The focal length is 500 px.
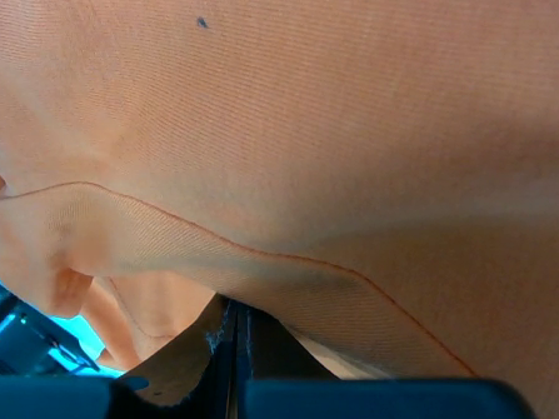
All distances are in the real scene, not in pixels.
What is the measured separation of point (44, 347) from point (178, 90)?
61.5cm

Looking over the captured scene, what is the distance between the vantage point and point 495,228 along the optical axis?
0.234 ft

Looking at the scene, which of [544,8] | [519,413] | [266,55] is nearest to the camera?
[519,413]

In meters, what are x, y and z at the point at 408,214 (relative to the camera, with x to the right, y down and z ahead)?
(0.020, 0.001, 0.077)

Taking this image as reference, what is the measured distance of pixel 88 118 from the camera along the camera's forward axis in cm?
11.2

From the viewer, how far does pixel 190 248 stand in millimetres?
113

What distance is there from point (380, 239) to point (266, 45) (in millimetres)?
36

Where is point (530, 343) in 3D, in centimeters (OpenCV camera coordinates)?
(3.8, 2.1, 7.6)

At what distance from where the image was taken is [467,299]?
3.12 inches

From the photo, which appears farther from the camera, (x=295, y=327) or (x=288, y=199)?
(x=295, y=327)

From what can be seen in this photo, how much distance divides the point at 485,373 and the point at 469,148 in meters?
0.042

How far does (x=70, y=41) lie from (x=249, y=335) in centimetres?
6.9

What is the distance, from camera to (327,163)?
0.077 meters

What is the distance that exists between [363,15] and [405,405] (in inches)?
1.92

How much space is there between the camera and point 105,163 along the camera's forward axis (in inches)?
4.71

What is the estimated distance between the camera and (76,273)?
0.572ft

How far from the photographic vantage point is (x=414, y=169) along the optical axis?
70 mm

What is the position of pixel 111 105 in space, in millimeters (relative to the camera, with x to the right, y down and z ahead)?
(-35, -22, 104)

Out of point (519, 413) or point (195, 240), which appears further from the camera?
point (195, 240)

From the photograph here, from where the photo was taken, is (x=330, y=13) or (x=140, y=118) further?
(x=140, y=118)

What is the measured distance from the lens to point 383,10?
6.2cm

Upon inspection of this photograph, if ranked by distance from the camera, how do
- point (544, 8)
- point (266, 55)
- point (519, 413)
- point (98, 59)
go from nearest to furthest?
point (519, 413) < point (544, 8) < point (266, 55) < point (98, 59)

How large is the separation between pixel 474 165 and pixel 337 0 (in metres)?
0.028
